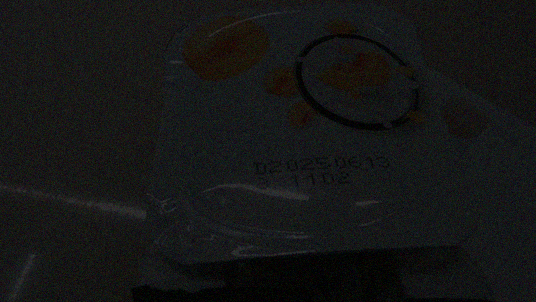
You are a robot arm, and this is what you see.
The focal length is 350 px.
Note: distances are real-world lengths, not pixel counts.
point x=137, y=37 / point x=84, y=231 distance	3.3 inches
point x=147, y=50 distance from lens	5.8 inches
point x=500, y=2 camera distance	6.5 inches
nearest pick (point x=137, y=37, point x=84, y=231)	point x=84, y=231
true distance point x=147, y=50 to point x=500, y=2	6.4 inches
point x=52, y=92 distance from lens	5.4 inches
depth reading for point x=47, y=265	4.4 inches
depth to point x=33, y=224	4.6 inches
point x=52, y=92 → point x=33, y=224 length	2.1 inches
